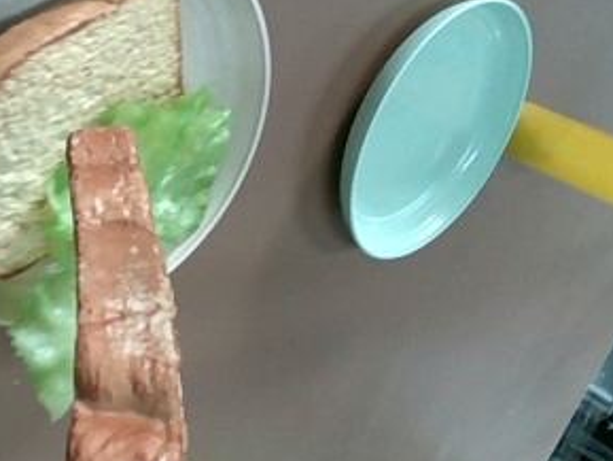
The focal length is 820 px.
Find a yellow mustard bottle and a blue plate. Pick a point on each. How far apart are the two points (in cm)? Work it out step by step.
Yellow mustard bottle: at (607, 166), depth ≈ 61.9 cm
Blue plate: at (438, 117), depth ≈ 59.7 cm
Gap across the image ≈ 14.0 cm
Depth gap = 61.9 − 59.7 = 2.2 cm
Total distance = √(gap across the image² + depth gap²) = √(14.0² + 2.2²) = 14.2 cm
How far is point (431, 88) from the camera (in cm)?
56.7
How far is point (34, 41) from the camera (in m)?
0.311
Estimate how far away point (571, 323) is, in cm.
113.2
